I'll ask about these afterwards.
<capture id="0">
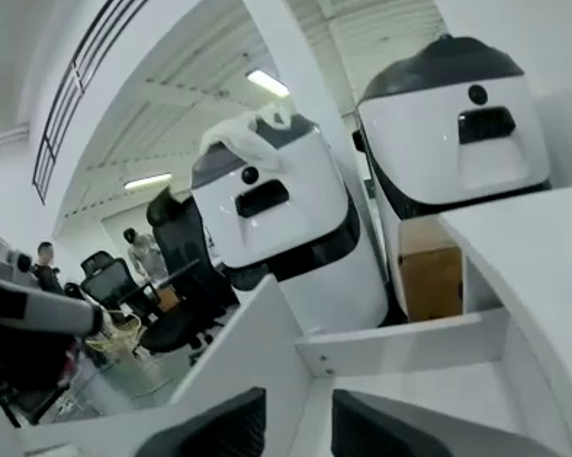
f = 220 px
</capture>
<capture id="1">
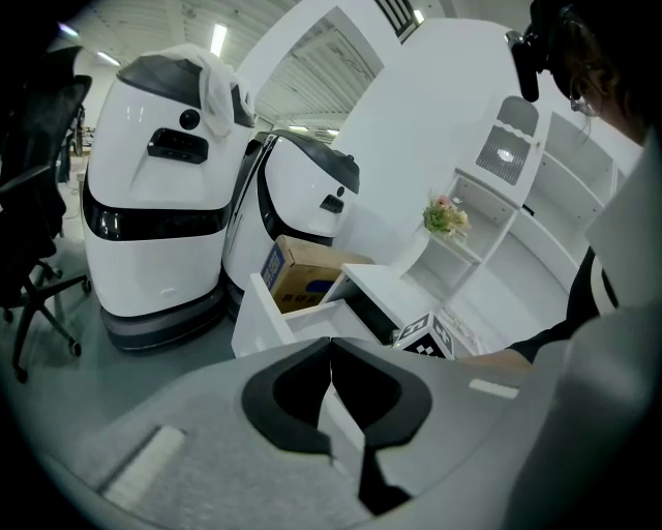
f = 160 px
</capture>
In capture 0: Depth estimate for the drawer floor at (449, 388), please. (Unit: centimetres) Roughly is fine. roughly 19 centimetres
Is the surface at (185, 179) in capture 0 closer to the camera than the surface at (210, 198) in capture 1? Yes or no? no
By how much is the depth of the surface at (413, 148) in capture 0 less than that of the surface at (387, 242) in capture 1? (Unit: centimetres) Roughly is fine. 42 centimetres
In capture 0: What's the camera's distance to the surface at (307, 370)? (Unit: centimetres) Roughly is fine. roughly 29 centimetres
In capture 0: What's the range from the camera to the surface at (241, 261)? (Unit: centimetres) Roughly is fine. roughly 75 centimetres
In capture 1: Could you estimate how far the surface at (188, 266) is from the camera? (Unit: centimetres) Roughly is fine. roughly 48 centimetres
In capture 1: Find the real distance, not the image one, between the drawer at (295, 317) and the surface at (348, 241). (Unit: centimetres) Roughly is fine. roughly 87 centimetres
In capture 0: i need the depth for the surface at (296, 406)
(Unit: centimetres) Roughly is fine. roughly 24 centimetres
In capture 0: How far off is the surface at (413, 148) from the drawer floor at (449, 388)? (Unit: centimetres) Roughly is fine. roughly 55 centimetres
